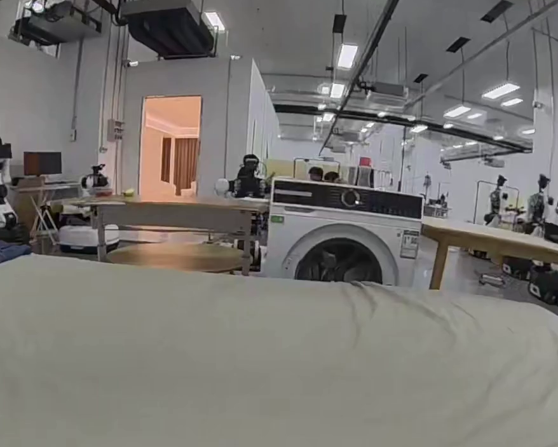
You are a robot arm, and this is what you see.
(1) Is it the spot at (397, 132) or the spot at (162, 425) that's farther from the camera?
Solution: the spot at (397, 132)
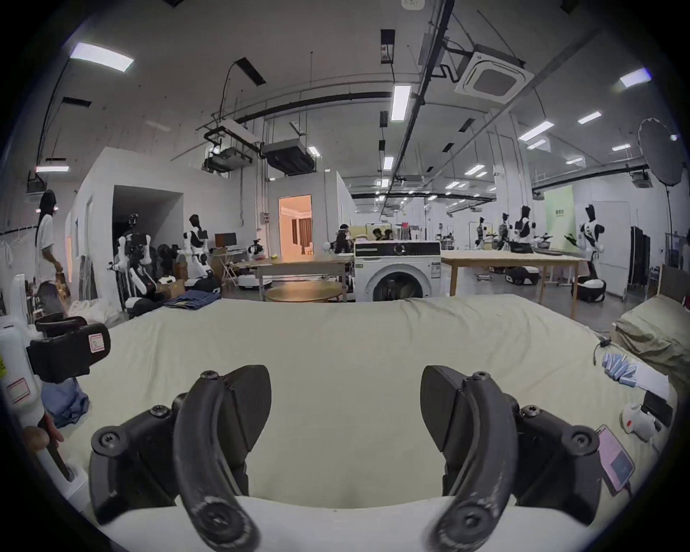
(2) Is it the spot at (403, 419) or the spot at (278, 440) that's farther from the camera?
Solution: the spot at (403, 419)
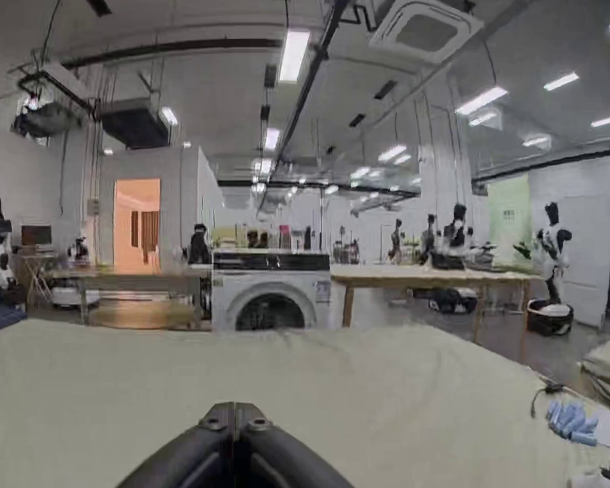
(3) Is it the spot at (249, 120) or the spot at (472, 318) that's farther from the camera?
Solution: the spot at (249, 120)
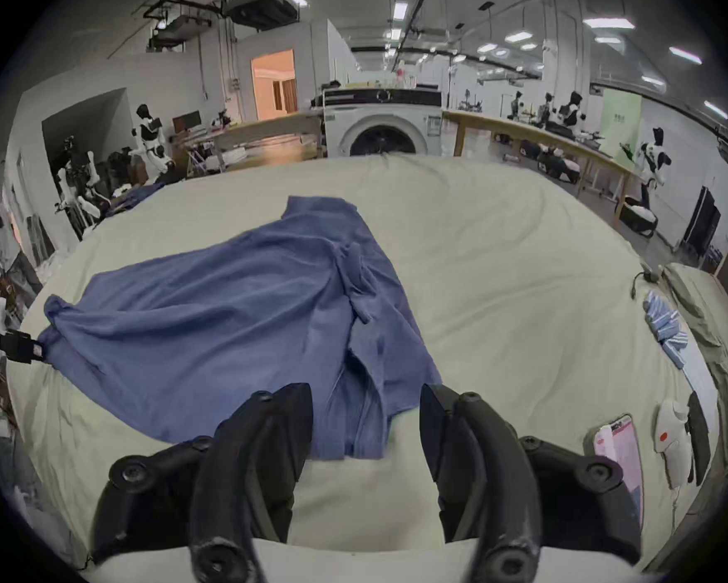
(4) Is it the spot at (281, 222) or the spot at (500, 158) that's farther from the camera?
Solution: the spot at (500, 158)
